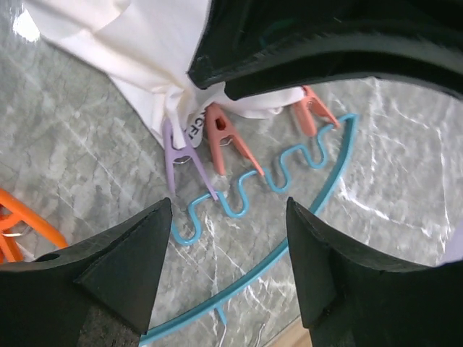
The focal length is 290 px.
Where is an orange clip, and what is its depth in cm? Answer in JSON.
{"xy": [311, 103], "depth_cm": 27.1}
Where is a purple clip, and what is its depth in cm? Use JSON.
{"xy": [171, 153], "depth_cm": 20.9}
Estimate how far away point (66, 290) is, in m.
0.061
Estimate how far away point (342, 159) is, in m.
0.311
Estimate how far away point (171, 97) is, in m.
0.202
